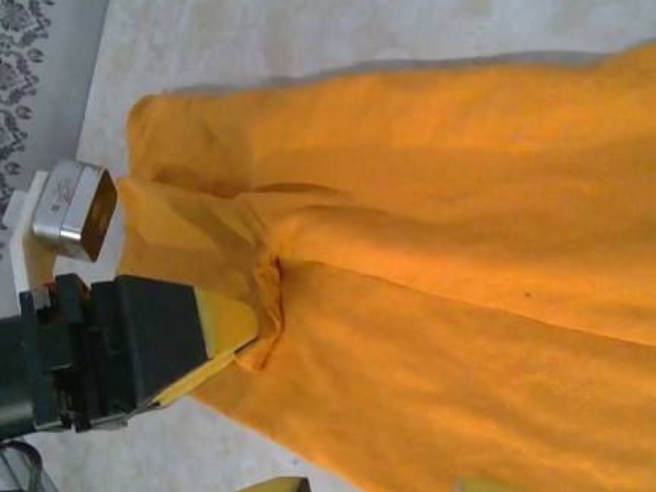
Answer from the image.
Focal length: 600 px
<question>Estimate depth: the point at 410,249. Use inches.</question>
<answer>Approximately 11in</answer>
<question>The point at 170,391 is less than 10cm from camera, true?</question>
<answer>No</answer>
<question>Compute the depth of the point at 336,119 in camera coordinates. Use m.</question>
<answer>Approximately 0.31m</answer>
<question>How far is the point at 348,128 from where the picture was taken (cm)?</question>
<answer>Approximately 31cm</answer>
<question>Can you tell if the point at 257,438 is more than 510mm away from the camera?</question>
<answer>No</answer>
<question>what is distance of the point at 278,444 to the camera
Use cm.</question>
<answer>Approximately 32cm</answer>
